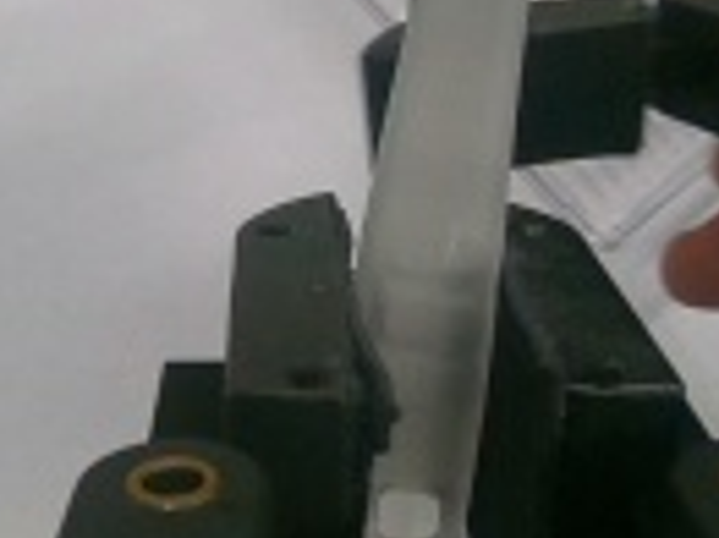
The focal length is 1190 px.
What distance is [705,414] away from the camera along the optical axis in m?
0.318

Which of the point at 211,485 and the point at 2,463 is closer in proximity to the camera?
the point at 211,485

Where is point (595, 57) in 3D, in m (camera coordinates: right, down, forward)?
(0.031, -0.028, 0.163)

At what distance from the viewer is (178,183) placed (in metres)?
0.284

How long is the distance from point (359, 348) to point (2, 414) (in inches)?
6.65

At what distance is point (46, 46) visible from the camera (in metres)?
0.288

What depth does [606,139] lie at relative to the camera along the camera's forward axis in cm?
17.1

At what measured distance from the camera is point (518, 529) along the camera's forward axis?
3.31 inches

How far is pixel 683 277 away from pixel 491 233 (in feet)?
0.311

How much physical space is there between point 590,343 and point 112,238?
7.83 inches

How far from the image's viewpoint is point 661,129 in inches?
14.40

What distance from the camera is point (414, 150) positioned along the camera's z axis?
9.3 centimetres

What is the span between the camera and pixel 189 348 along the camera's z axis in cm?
26.3

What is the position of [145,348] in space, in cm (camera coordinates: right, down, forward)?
(-4.7, 1.7, 25.8)

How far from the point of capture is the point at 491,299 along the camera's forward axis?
86 mm

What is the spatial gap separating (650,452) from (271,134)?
0.234 meters

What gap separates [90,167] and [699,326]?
0.563 ft

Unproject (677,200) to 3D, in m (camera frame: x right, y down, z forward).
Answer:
(0.091, -0.020, 0.353)
